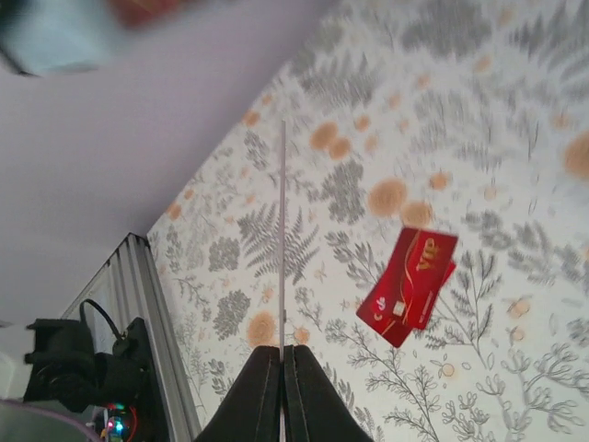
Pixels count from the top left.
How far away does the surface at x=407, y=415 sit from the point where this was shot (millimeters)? Estimated at 301 mm.
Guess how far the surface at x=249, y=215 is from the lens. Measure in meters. It's 0.534 m away.
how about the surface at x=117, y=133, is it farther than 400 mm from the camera yes
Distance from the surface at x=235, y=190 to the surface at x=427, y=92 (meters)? approx 0.292 m
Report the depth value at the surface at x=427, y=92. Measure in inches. Roughly 16.9 in.
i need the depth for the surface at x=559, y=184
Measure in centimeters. The camera is 30.6 cm from the surface at x=559, y=184.
